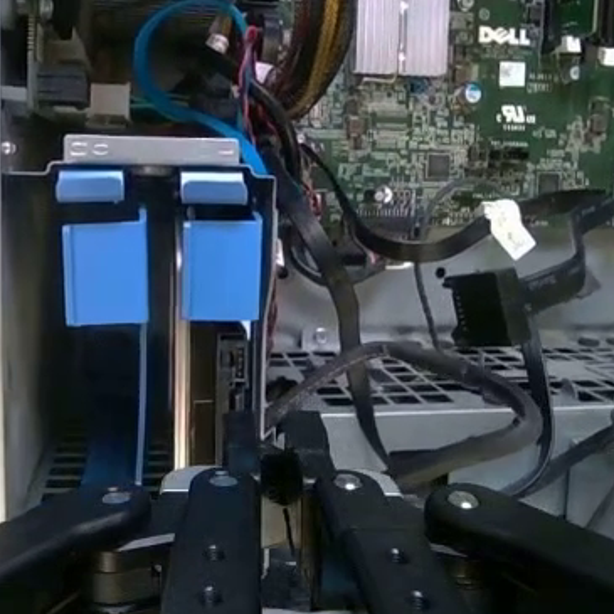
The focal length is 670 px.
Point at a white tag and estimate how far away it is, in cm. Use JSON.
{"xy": [505, 216], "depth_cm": 21.4}
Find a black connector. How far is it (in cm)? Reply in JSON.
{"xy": [490, 300], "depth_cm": 12.2}
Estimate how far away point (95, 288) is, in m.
0.169
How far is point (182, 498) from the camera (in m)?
0.116
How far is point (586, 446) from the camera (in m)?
0.232
